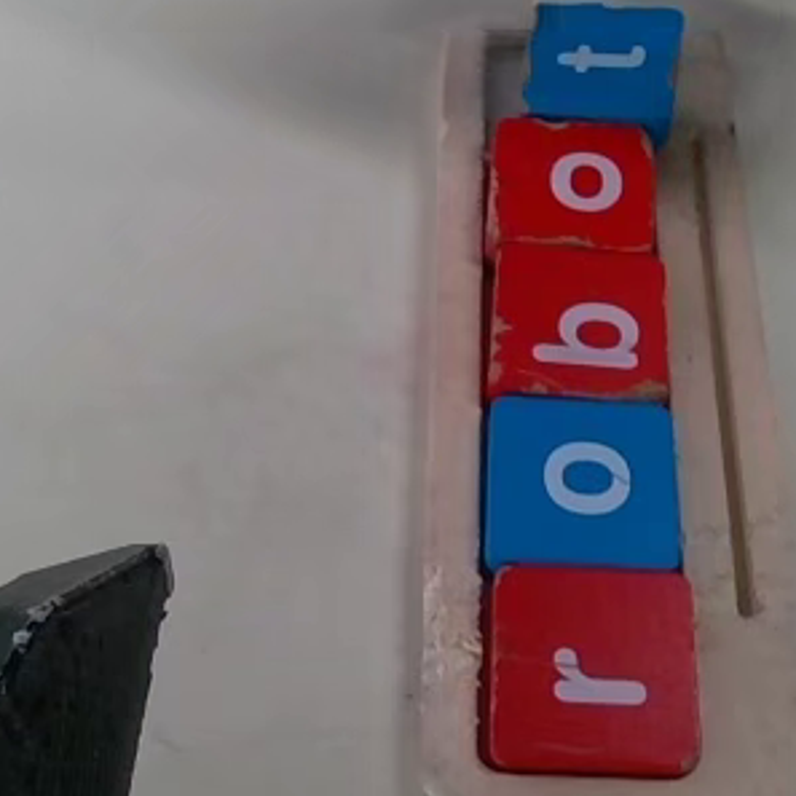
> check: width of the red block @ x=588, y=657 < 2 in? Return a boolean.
true
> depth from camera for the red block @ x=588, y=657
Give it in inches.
6.1 in
